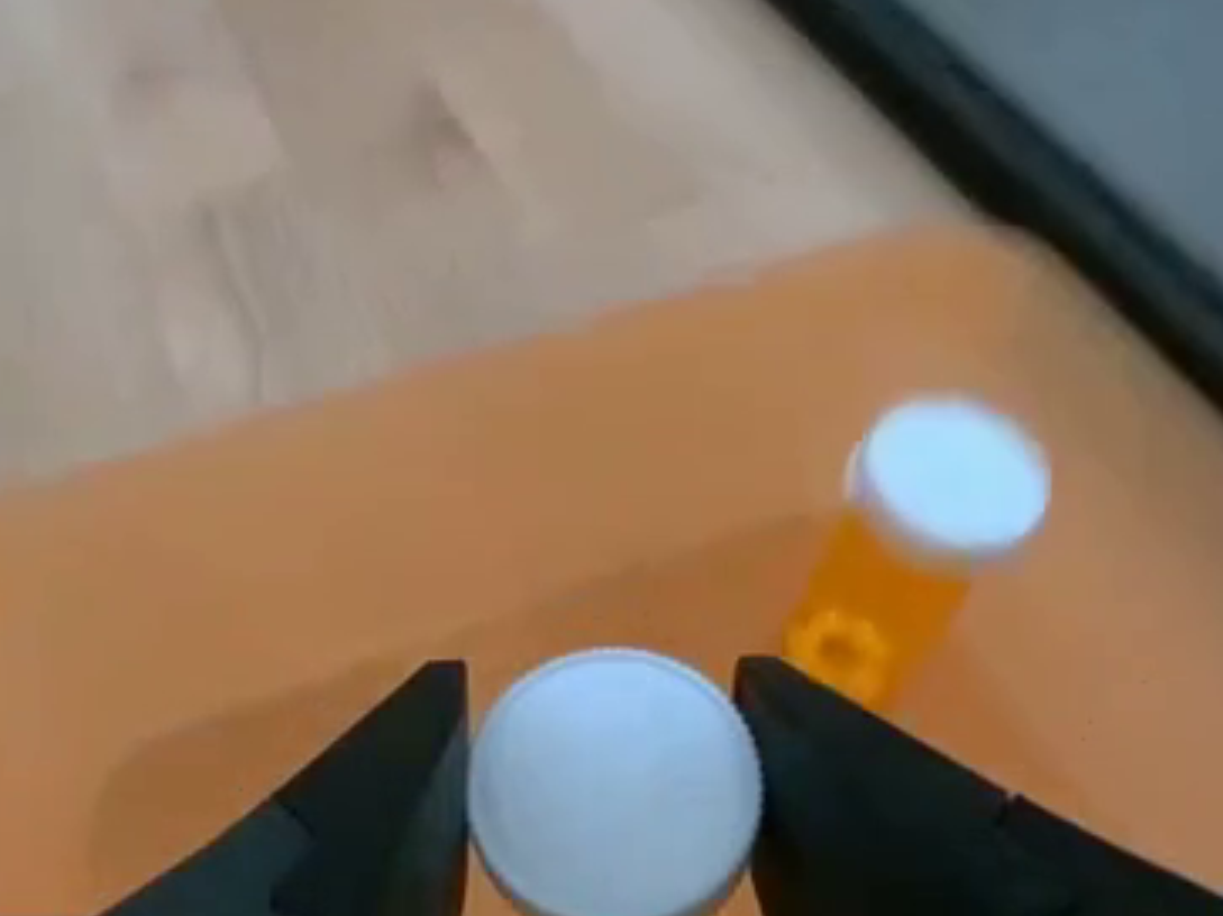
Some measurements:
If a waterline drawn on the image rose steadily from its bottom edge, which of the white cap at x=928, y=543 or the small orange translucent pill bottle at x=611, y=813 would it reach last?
The white cap

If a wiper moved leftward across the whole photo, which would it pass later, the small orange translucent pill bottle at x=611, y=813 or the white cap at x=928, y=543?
The small orange translucent pill bottle

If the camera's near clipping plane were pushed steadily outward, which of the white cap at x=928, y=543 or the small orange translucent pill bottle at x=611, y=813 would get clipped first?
The small orange translucent pill bottle

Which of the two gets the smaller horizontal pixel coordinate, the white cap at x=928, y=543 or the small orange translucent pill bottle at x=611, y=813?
The small orange translucent pill bottle

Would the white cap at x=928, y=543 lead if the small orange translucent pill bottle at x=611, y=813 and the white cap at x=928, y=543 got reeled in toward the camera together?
No

